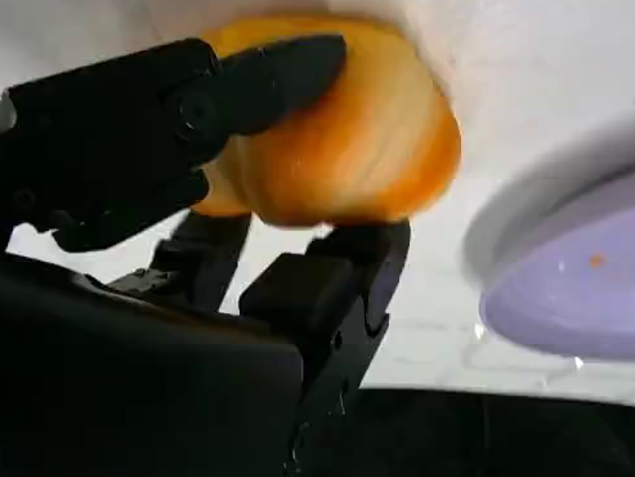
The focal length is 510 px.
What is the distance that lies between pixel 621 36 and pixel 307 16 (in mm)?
85

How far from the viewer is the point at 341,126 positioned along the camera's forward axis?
11.1cm

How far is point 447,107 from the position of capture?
0.15m

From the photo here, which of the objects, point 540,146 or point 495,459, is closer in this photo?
point 540,146

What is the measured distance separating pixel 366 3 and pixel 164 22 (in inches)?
2.31

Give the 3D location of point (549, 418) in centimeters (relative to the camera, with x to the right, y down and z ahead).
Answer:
(33.9, 26.3, 74.3)

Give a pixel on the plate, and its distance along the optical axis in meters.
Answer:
(602, 284), 0.256 meters

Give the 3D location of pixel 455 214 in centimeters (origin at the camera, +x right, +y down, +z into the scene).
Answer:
(6.0, -1.0, 21.9)

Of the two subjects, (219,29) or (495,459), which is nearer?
(219,29)

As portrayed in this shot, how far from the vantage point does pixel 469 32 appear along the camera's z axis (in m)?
0.14

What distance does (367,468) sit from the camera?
29.80 inches

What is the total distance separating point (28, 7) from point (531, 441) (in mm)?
798

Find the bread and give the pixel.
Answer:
[344, 132]

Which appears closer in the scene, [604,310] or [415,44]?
[415,44]

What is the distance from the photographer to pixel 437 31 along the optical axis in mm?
137

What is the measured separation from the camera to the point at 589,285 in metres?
0.26

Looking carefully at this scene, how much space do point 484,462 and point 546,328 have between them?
0.54 metres

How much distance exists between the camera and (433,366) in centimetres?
43.3

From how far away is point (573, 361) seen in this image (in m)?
0.40
